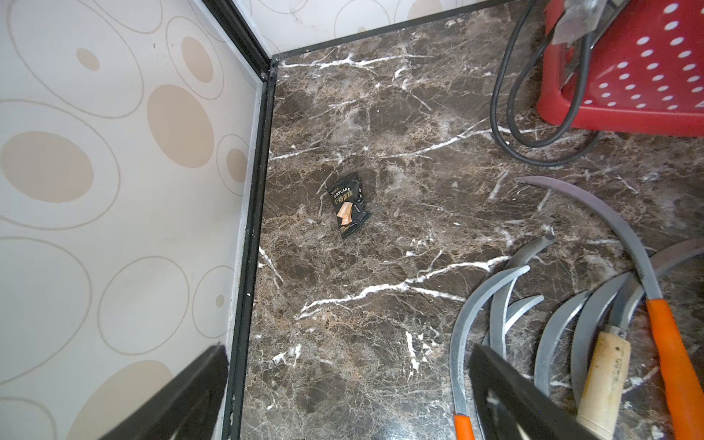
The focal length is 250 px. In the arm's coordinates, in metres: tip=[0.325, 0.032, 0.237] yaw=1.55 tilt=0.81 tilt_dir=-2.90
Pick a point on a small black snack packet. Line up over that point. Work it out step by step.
Small black snack packet: pixel (348, 206)
Where the gripper would land: (399, 319)
Gap right in the picture ~ -0.058 m
Gap up in the picture ~ 0.137 m
Picture right, in the arm's axes = (cos(yaw), sin(yaw)) = (cos(1.55), sin(1.55)) = (0.021, 1.000)
Picture up, in the arm's axes = (-sin(yaw), cos(yaw)) = (-1.000, 0.021)
Move = gap right * picture right + gap up * picture up = -0.058 * (0.021, 1.000) + 0.137 * (-1.000, 0.021) = (-0.138, -0.055) m
New position = tip + move = (0.325, 0.032) + (-0.138, -0.055) = (0.187, -0.023) m
Distance to move = sqrt((-0.138)**2 + (-0.055)**2) = 0.149 m
Lined up already (within 0.02 m)? 0.149 >= 0.02, so no
